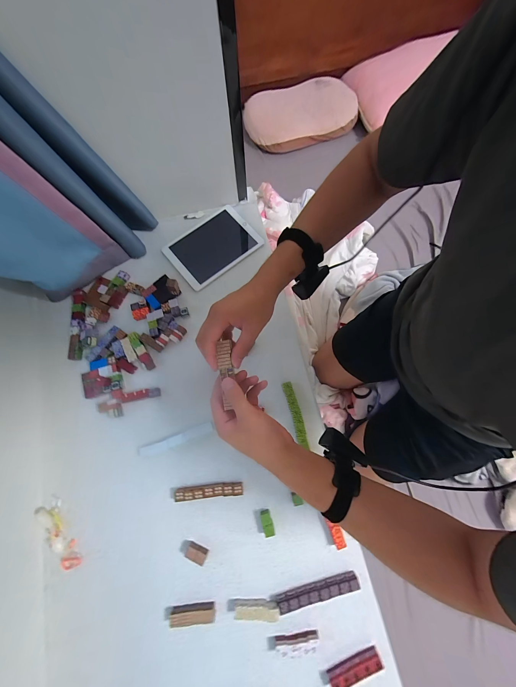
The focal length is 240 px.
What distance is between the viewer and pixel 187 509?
0.53 metres

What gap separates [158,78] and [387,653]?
41.76 inches

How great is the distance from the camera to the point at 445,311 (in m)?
0.29

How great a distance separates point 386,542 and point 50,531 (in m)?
0.64

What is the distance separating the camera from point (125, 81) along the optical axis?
14.15 inches

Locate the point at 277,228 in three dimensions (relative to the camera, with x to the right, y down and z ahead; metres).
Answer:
(0.072, -0.422, 0.879)

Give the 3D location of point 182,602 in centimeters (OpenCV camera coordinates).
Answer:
(-15.0, 51.6, 48.0)

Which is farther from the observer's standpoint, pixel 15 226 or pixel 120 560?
pixel 120 560

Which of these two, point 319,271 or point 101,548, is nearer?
point 319,271

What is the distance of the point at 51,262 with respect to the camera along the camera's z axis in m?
0.53

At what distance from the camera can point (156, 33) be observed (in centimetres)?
28.1

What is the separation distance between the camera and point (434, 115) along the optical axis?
0.787 ft

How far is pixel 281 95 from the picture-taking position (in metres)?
1.22

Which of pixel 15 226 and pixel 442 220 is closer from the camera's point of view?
pixel 15 226

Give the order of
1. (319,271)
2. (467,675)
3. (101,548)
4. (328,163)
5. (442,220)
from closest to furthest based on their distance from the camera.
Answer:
(319,271) → (101,548) → (467,675) → (442,220) → (328,163)

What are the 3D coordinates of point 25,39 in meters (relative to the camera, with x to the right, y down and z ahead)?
(-0.303, -0.397, 0.314)

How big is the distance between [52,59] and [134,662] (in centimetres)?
100.4

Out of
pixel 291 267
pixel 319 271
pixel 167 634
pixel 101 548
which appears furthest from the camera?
pixel 101 548

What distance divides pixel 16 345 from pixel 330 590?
0.92m

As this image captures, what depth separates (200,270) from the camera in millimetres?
649

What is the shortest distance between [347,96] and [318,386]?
138.9cm

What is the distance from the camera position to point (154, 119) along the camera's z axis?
0.44 m

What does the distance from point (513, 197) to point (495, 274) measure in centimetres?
5.9
